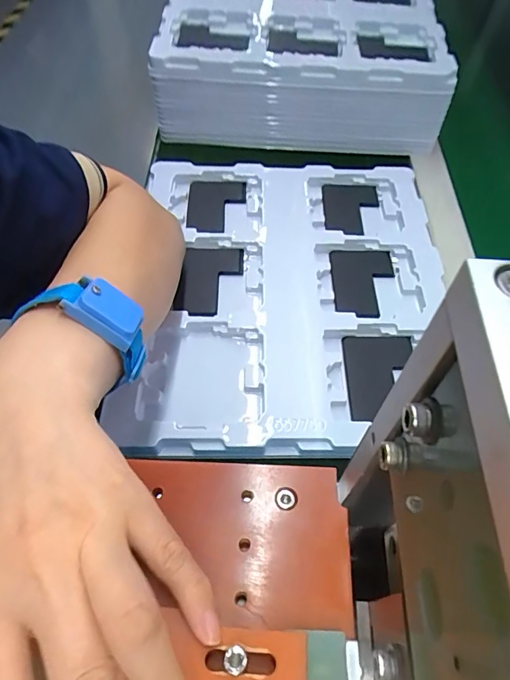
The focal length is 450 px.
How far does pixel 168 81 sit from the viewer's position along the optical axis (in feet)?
1.622

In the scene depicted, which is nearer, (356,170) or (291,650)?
(291,650)

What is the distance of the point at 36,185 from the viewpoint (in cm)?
26.4

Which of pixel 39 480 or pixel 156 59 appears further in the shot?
pixel 156 59

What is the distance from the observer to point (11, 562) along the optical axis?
0.139 meters

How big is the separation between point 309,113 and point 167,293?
0.314 metres

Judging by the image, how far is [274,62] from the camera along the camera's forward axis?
19.91 inches

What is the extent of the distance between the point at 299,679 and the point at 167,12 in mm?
635

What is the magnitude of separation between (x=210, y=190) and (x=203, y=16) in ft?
0.734

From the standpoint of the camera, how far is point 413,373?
0.418 feet

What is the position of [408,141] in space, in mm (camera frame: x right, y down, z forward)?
(175, -225, 517)

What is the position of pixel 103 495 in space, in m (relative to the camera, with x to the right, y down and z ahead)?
(-0.055, 0.057, 0.163)

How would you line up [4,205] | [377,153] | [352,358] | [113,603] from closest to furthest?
[113,603], [4,205], [352,358], [377,153]

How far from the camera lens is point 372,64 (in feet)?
1.541

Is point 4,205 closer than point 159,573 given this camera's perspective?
No

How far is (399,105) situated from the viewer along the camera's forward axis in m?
0.488

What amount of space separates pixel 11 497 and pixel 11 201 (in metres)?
0.168

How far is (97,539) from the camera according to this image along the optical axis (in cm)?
15.0

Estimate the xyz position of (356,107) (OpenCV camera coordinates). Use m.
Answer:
(0.111, -0.253, 0.500)

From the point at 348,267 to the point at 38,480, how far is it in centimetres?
35.1

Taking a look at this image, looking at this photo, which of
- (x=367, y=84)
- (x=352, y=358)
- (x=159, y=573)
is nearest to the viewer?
(x=159, y=573)

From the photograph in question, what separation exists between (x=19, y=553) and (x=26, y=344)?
93 mm

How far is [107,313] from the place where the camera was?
220 millimetres
